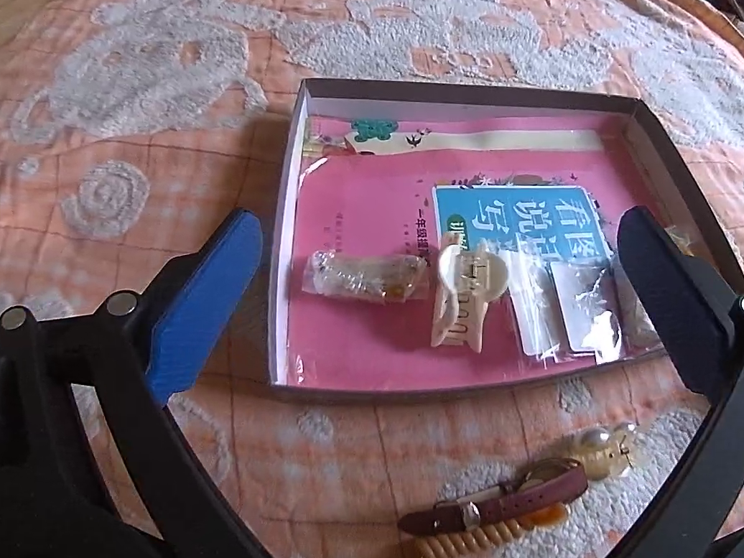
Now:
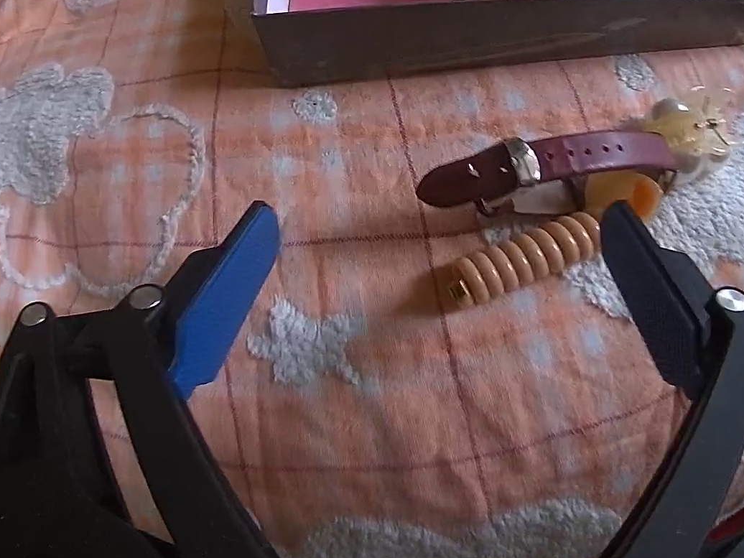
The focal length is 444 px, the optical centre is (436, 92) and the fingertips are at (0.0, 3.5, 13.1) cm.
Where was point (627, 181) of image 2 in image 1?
[542, 509]
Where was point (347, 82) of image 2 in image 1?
[341, 405]
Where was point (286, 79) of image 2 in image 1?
[292, 402]
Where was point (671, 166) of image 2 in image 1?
[581, 489]
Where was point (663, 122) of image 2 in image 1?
[586, 450]
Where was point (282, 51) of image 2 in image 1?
[289, 394]
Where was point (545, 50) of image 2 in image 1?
[503, 390]
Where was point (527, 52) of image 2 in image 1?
[488, 391]
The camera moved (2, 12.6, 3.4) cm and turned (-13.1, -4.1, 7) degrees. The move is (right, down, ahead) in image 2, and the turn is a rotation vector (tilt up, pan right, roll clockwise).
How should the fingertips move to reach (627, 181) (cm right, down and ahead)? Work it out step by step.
Same point in image 1: (542, 509)
Lens distortion: too large to triangulate
Depth ≈ 14.3 cm
Right of the camera ≈ 6.7 cm
Down from the camera ≈ 3.1 cm
From the fingertips = (right, down, depth) − fingertips = (6.7, 3.1, 14.3) − (0.0, 3.5, 13.1) = (6.7, -0.4, 1.2) cm
Between the fingers? no
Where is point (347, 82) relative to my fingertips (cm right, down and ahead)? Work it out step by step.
Same point in image 1: (341, 405)
Lens distortion: too large to triangulate
Depth ≈ 18.4 cm
Right of the camera = (x − centre x) × depth / focal length = (347 − 436) × 18.4 / 444 = -3.7 cm
Down from the camera = (y − centre y) × depth / focal length = (82 − 92) × 18.4 / 444 = -0.4 cm
From the fingertips = (right, down, depth) − fingertips = (-3.7, -0.4, 18.4) − (0.0, 3.5, 13.1) = (-3.7, -3.9, 5.3) cm
Between the fingers? no
